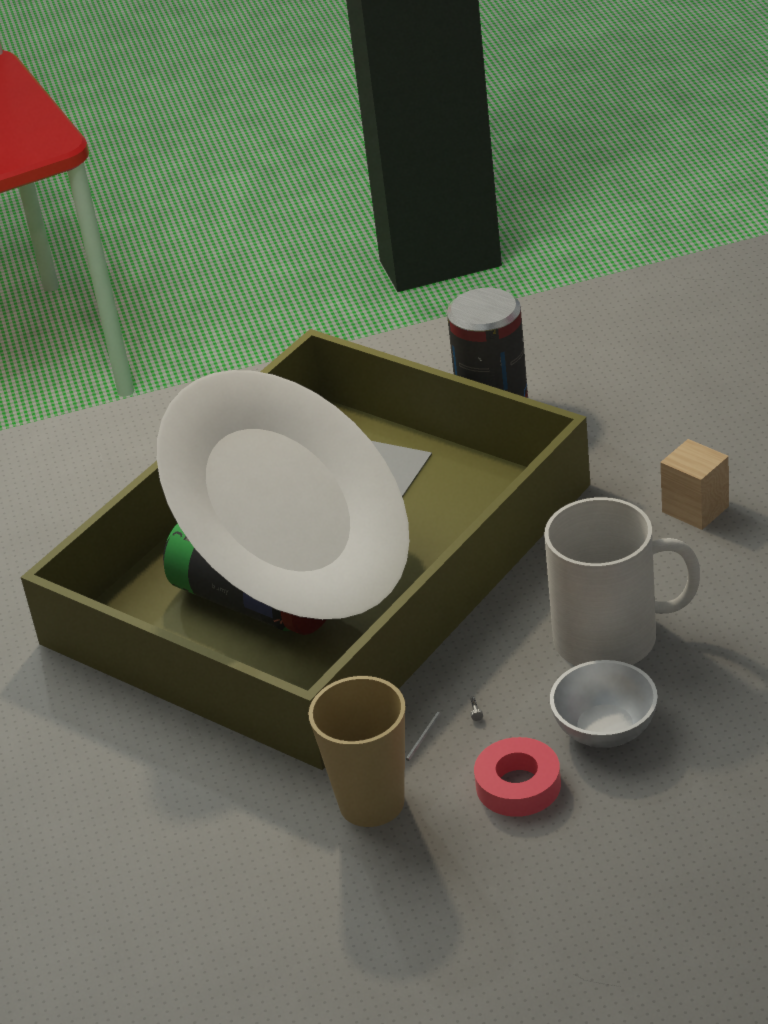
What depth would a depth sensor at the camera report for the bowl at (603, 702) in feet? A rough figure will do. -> 6
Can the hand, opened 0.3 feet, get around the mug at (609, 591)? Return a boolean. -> False
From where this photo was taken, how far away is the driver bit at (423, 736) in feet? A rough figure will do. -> 6
